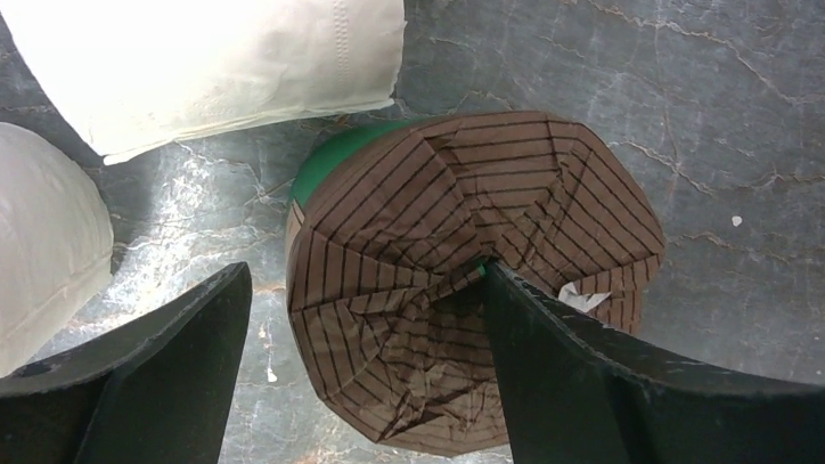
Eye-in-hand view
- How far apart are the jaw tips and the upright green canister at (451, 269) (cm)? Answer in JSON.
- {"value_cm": 2.7}
